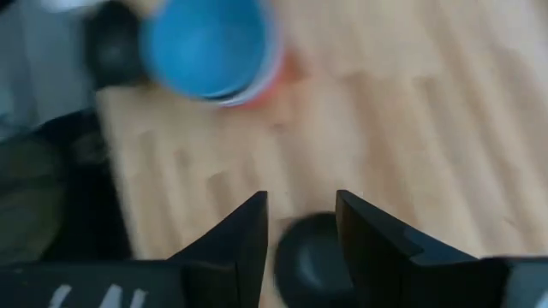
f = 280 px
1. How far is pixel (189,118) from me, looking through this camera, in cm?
Close to 49.5 cm.
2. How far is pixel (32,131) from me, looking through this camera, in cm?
Close to 91.3 cm.
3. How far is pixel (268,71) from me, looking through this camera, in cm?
Close to 36.0 cm.
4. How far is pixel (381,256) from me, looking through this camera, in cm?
Close to 6.9 cm.
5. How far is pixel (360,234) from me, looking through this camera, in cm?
Close to 8.1 cm.
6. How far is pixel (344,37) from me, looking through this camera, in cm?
Close to 41.6 cm.
